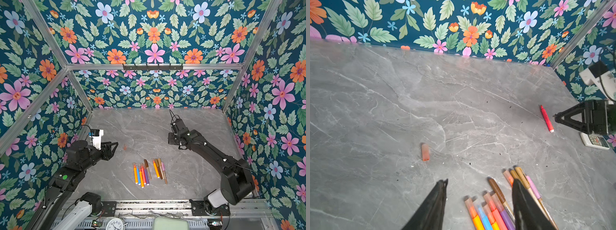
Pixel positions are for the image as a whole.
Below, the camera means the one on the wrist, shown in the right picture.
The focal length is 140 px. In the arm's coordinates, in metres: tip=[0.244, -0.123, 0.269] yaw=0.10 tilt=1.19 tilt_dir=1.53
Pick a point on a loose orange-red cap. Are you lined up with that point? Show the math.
Loose orange-red cap: at (425, 151)
Spot straight below the gripper: (440, 216)
Offset right in the image ≈ -0.060 m
Offset up in the image ≈ 0.117 m
Image right, in the arm's axes = (cos(yaw), sin(yaw)) = (cos(0.10), sin(0.10)) = (0.995, 0.100)
Image up, in the arm's axes = (-sin(yaw), cos(yaw)) = (-0.100, 0.995)
Move = offset right × image right + offset up × image up = -0.060 × (0.995, 0.100) + 0.117 × (-0.100, 0.995) = (-0.071, 0.110) m
Target = tip + move = (0.244, -0.123) + (-0.071, 0.110) = (0.173, -0.013) m
Distance to move = √((-0.071)² + 0.110²) = 0.131 m
Lined up (within 0.02 m)? 0.131 ≥ 0.02, so no
